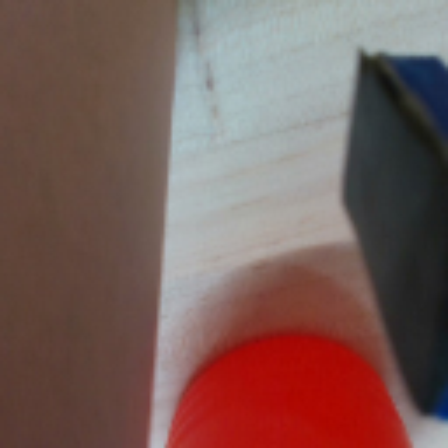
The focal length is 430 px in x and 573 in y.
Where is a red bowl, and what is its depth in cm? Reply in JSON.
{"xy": [281, 400], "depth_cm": 13.6}
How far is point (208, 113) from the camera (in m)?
0.114
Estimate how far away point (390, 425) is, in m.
0.139
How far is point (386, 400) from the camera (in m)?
0.149
